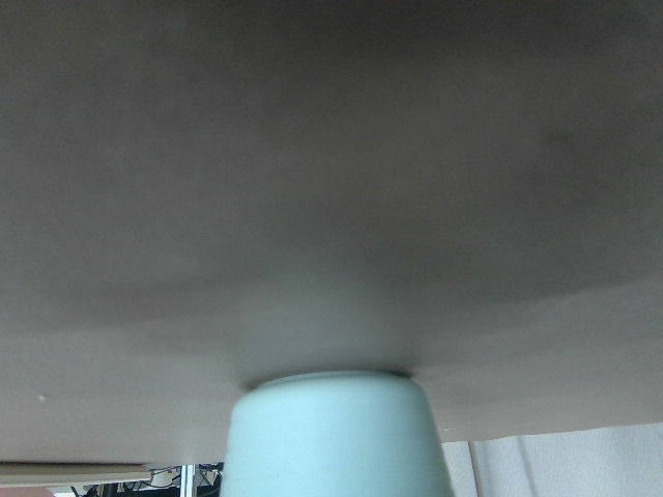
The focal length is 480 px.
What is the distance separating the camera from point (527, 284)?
7.7 centimetres

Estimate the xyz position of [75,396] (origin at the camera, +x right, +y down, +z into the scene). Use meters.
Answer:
(-0.072, 0.041, 0.135)

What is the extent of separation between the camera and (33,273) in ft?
0.20

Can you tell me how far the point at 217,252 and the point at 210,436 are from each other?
241mm

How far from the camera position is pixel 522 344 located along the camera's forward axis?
0.12m

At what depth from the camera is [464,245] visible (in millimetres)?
62

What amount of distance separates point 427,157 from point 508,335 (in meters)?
0.08

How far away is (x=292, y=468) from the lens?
10.9 cm

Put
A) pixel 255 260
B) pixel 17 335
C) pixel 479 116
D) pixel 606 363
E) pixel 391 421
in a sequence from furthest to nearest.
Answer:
pixel 606 363 → pixel 391 421 → pixel 17 335 → pixel 255 260 → pixel 479 116

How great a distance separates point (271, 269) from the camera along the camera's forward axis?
64mm

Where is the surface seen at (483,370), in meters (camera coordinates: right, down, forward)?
(0.047, 0.037, 0.149)

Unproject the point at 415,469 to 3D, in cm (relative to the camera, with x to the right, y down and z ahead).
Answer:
(1.9, 5.0, 11.1)

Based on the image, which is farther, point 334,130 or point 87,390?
point 87,390

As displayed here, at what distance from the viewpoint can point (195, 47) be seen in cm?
3.1

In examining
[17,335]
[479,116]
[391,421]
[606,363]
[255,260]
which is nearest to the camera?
[479,116]

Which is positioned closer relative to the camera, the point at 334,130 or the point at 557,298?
the point at 334,130

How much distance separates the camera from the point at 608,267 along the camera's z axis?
73 millimetres

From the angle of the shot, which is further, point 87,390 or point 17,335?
point 87,390

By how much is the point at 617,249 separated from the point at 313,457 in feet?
0.25

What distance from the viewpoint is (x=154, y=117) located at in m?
0.04

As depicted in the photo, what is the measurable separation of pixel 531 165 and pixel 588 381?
176 mm

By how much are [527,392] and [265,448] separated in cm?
13.9
